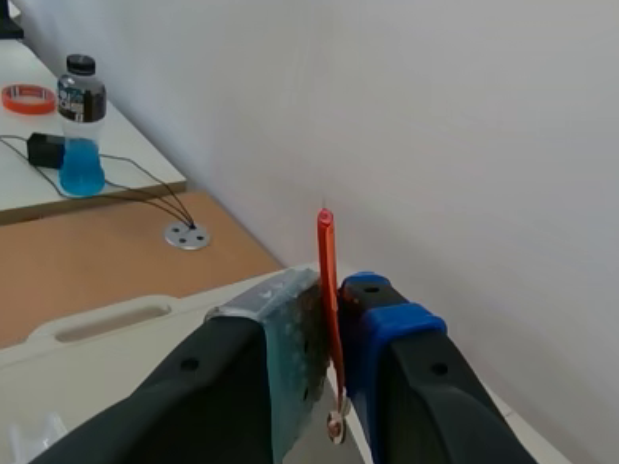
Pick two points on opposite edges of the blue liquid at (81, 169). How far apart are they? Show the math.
True size ≈ 9.2 cm
Edge pixels: (81, 139), (81, 196)
Size in the image = 196 - 139 = 57 px
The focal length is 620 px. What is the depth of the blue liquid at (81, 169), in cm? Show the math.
Depth = focal length × true size / size in the image = 620 × 9.2 / 57 = 100.1 cm
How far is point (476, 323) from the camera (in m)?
0.785
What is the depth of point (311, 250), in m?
0.974
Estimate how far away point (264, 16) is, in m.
0.900
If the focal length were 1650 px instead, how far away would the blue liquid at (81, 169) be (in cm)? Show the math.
Depth = focal length × true size / size in the image = 1650 × 9.2 / 57 = 266.3 cm
